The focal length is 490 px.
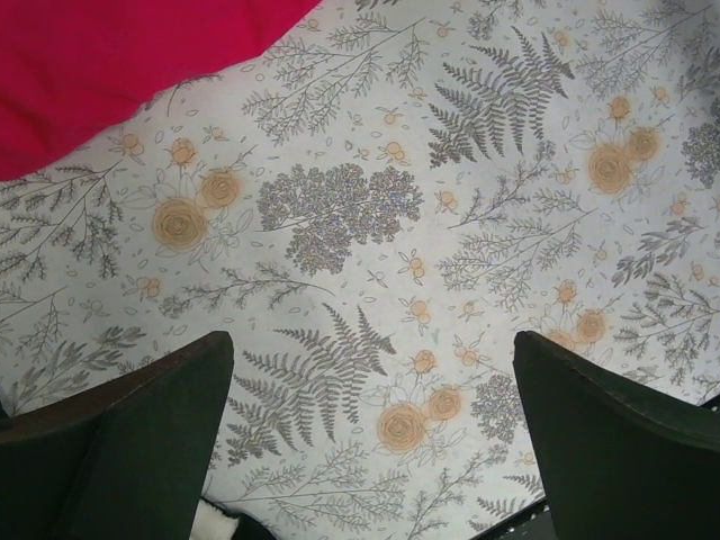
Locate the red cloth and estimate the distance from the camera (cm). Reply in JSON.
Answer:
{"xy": [72, 68], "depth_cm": 32.8}

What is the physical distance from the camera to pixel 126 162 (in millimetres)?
372

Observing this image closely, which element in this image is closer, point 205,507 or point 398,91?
point 205,507

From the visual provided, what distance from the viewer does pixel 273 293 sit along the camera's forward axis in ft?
1.259

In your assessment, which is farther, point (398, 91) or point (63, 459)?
point (398, 91)

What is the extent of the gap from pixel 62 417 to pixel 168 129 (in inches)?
13.28

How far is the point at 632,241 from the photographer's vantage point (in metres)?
0.423

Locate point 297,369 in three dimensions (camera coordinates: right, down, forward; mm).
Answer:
(-49, 79, 385)

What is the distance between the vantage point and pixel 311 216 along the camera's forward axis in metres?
0.388

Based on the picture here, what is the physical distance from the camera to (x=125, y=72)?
0.336m

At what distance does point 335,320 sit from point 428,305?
7.7 cm

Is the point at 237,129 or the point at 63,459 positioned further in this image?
the point at 237,129

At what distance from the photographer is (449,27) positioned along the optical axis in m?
0.405

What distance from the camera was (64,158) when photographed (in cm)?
36.7

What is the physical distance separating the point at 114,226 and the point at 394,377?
0.245 m

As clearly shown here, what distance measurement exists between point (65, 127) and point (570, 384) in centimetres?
36.0

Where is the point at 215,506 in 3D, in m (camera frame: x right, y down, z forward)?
(-0.110, 0.181, 0.371)

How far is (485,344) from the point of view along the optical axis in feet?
1.326
